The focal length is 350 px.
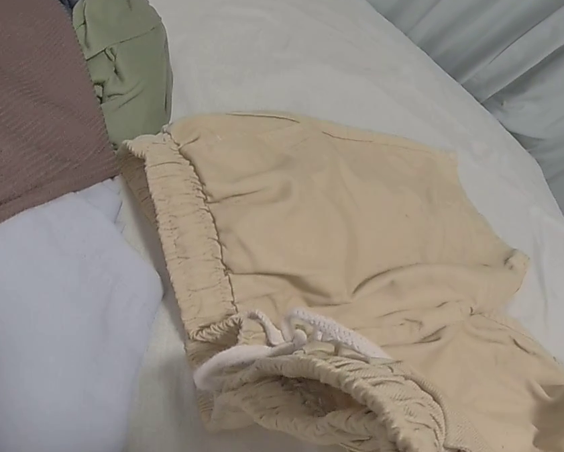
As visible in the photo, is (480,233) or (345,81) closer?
(480,233)

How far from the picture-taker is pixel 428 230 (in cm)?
33.1

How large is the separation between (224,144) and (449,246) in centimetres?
24.7

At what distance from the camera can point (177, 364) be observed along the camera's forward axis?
17.2 cm

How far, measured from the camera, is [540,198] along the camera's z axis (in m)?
0.914

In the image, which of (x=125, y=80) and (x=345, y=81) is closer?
(x=125, y=80)

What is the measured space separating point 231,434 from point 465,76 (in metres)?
1.391

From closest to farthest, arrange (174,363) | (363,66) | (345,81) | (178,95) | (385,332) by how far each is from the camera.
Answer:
(174,363)
(385,332)
(178,95)
(345,81)
(363,66)

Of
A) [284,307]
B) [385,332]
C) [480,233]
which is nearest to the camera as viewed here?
[284,307]

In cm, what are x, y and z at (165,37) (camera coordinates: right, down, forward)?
(-9.9, -14.6, 27.1)

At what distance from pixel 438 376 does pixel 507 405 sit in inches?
3.56

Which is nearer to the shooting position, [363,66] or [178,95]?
[178,95]

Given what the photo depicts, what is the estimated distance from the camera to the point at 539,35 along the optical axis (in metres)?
0.936

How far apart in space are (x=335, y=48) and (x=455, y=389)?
51.4 cm

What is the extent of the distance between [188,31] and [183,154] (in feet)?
0.626

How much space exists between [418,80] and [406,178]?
1.678ft

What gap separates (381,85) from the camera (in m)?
0.556

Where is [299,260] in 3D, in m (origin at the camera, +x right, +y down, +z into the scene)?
(0.010, 0.021, 0.213)

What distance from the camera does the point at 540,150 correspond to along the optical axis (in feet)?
4.281

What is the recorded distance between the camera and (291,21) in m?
0.495

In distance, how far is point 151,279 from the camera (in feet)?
0.593

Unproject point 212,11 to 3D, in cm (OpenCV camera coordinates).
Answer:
(-9.2, -24.0, 38.5)

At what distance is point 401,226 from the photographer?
0.994 feet
